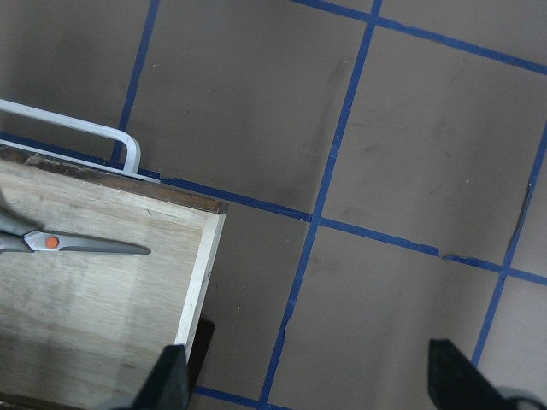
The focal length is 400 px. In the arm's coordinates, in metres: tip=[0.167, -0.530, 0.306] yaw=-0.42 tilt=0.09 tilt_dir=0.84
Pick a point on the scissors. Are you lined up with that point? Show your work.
Scissors: pixel (21, 235)
Where the gripper would land: (281, 249)
Gap right in the image ≈ -0.223 m
Gap up in the image ≈ 0.035 m
Image right, in the arm's axes = (cos(yaw), sin(yaw)) = (cos(-0.42), sin(-0.42)) = (0.913, -0.408)
Image up, in the arm's axes = (-sin(yaw), cos(yaw)) = (0.408, 0.913)
Move = gap right × image right + gap up × image up = -0.223 × (0.913, -0.408) + 0.035 × (0.408, 0.913) = (-0.189, 0.123) m
New position = tip + move = (0.167, -0.530) + (-0.189, 0.123) = (-0.022, -0.407) m
Length of the move = √((-0.189)² + 0.123²) = 0.225 m
Lined up (within 0.02 m)? 0.225 ≥ 0.02, so no
